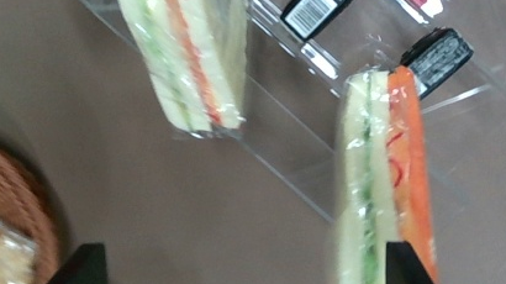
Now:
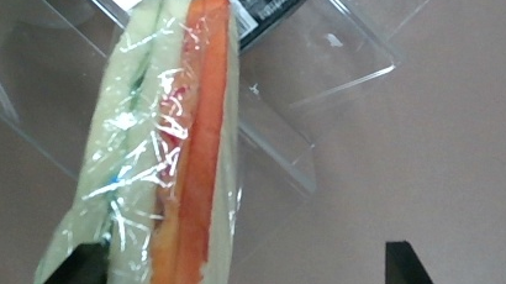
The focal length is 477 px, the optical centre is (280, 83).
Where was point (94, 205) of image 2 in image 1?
[358, 205]
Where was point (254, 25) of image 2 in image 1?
[424, 89]
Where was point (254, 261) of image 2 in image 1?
hidden
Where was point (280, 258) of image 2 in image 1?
hidden
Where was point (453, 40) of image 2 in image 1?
out of view
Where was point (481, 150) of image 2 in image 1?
out of view
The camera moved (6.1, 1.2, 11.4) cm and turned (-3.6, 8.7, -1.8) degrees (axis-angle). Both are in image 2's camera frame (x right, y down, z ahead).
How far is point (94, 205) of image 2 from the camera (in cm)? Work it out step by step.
Same point in image 1: (358, 205)
Lens distortion: small
With the camera's turn undone = (358, 205) rotated by (3.6, -8.7, 1.8) degrees = (281, 173)
Shift in x = 281 - 94 = 187 px
Pixels from centre = 281 - 280 = 1 px
Depth = (focal length · move right - pixels from centre · move ahead) / shift = (477 · 6.1 - 1 · 11.4) / 187 = (2909.7 - 11.4) / 187 = 2898.3 / 187 = 15.5 cm
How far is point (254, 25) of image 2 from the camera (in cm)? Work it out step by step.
Same point in image 1: (424, 89)
Lens distortion: small
With the camera's turn undone = (424, 89) rotated by (3.6, -8.7, 1.8) degrees = (348, 63)
Shift in x = 348 - 254 = 94 px
Pixels from centre = 348 - 280 = 68 px
Depth = (focal length · move right - pixels from centre · move ahead) / shift = (477 · 6.1 - 68 · 11.4) / 94 = (2909.7 - 775.2) / 94 = 2134.5 / 94 = 22.7 cm
